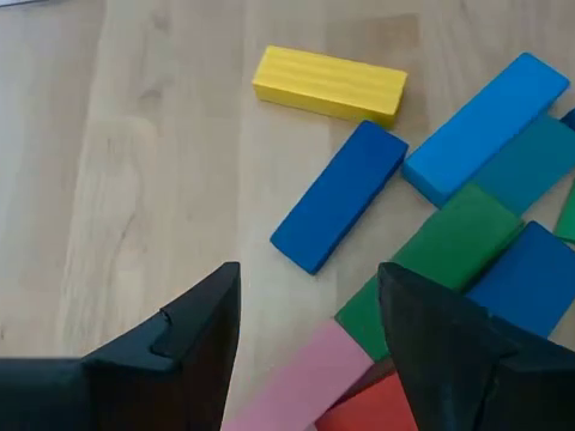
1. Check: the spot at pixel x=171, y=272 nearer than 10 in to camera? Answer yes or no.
yes
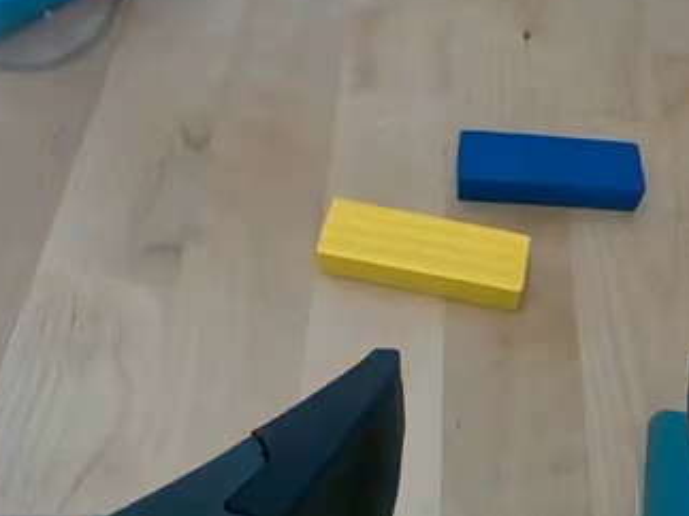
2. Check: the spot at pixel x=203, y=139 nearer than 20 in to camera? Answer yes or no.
yes
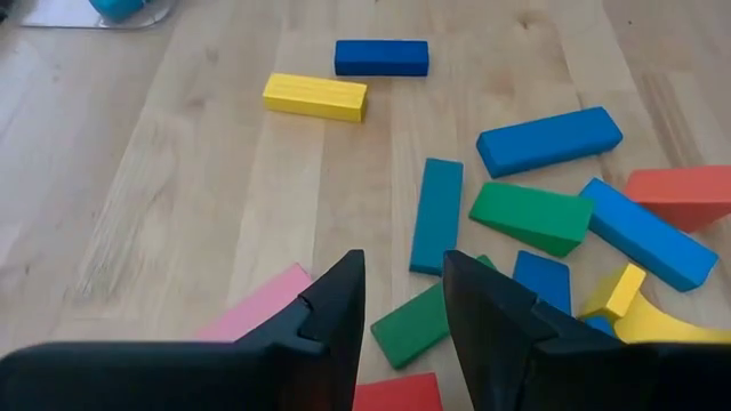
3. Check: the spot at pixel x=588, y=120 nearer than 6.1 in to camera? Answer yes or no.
no
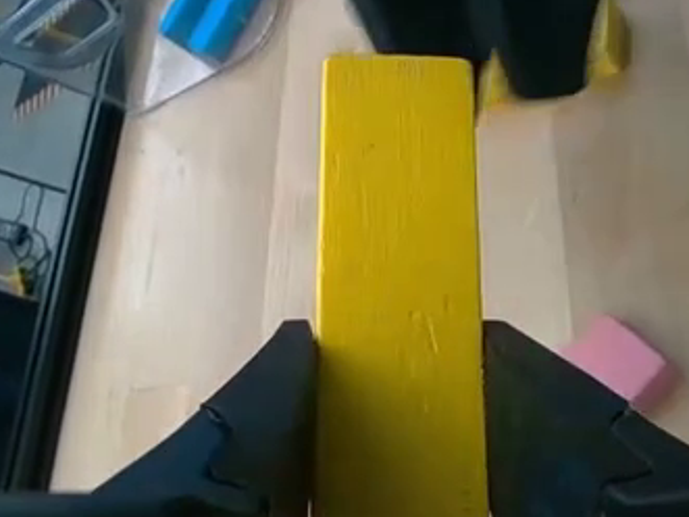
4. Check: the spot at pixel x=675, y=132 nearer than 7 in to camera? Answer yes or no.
no
